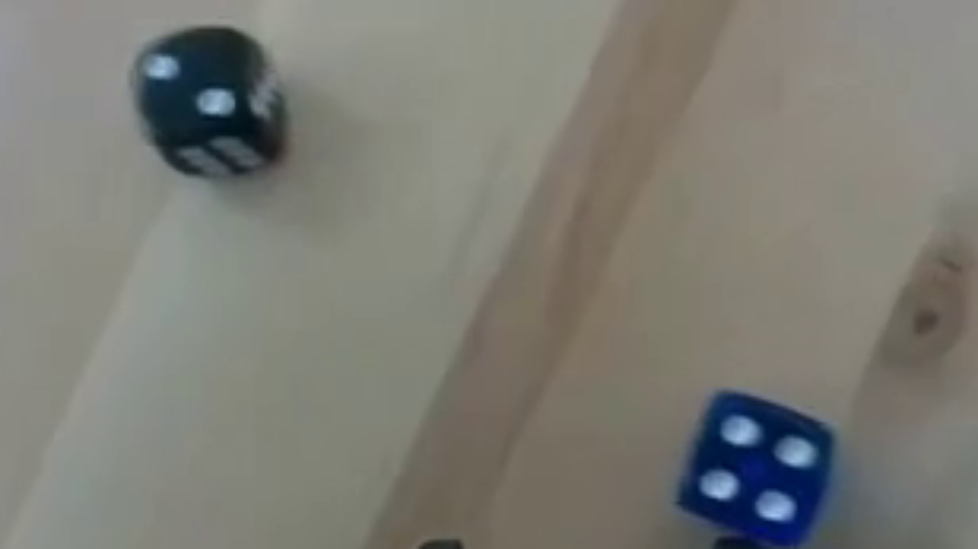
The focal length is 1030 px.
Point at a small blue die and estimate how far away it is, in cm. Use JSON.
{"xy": [757, 464], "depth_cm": 10.6}
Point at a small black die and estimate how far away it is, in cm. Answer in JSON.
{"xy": [211, 103], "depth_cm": 11.7}
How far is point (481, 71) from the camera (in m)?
0.13
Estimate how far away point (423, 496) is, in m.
0.12
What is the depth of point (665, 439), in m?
0.12
